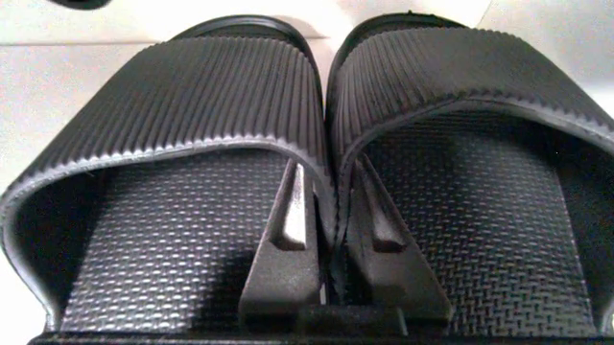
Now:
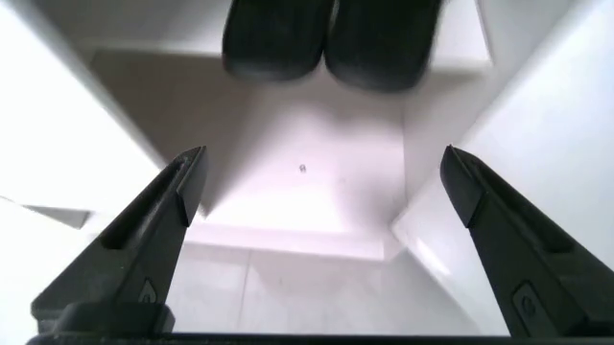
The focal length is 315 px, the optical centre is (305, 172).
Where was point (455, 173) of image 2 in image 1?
on the gripper
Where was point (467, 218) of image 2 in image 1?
on the gripper
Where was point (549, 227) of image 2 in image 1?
on the gripper
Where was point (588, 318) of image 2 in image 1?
on the gripper
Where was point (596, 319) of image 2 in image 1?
on the gripper
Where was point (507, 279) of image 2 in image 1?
on the gripper
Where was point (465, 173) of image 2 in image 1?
on the gripper
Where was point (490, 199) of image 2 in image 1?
on the gripper
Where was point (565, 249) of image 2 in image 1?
on the gripper
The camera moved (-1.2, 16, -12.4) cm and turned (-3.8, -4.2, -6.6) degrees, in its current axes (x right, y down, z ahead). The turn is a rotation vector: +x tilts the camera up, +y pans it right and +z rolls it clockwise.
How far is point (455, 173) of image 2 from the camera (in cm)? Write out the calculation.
Match in image 1: it moves with the camera, so can't triangulate
Depth by eye ≈ 11.5 cm
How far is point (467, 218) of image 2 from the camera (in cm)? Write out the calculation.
Match in image 1: it moves with the camera, so can't triangulate
Depth by eye ≈ 10.6 cm
